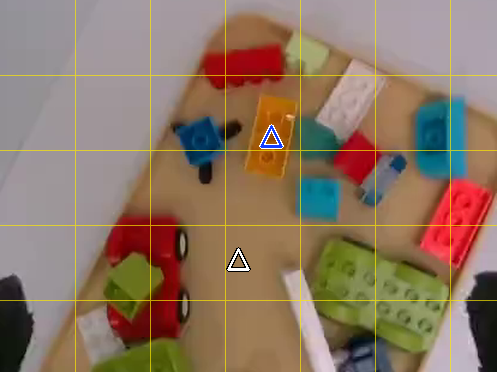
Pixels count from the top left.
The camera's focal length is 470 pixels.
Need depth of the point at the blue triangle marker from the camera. 383 millimetres.
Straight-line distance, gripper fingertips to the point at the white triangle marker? 304 millimetres.
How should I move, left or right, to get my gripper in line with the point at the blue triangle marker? Right.
